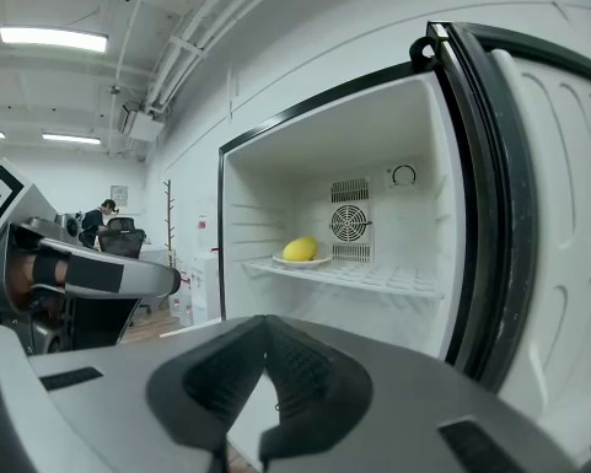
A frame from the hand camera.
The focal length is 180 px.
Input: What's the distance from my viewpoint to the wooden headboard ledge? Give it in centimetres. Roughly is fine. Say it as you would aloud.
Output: Not in this picture
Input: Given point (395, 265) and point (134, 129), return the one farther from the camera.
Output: Point (134, 129)
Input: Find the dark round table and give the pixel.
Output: Can't see any dark round table
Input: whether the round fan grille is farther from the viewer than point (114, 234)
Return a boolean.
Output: False
